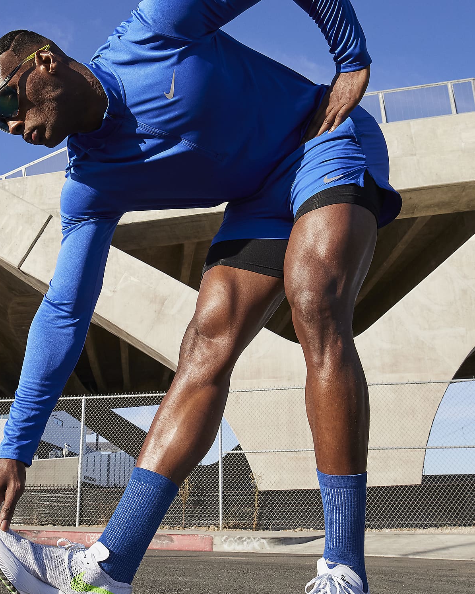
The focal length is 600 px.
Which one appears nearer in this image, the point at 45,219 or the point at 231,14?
the point at 231,14

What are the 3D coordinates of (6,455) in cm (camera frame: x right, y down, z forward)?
(-71, 49, 180)

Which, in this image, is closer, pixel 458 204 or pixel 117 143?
pixel 117 143

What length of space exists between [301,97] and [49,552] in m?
1.64

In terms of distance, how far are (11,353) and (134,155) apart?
76.1 ft

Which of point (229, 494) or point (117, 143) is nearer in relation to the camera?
point (117, 143)

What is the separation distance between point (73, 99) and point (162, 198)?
0.47 metres

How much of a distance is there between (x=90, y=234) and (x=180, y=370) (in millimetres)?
590

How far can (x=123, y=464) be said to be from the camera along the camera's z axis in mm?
17893

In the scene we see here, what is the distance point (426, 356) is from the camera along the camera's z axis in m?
10.9

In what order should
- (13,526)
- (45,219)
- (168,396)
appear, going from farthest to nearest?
1. (45,219)
2. (13,526)
3. (168,396)

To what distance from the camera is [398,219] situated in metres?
14.9

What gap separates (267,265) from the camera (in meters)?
2.01

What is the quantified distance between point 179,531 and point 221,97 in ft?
29.0

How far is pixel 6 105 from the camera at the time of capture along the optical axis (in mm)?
1768

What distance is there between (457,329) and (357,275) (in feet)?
32.5

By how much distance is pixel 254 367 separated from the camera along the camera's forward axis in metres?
11.1

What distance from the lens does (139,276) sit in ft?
38.5

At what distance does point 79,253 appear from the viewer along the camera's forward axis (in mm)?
2071

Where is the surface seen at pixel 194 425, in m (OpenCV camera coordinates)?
(-0.13, 0.38, 1.75)

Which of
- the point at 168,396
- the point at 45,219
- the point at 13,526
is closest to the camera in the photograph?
the point at 168,396

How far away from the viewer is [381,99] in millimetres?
13558

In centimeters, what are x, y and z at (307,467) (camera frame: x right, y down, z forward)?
(119, 291, 1028)
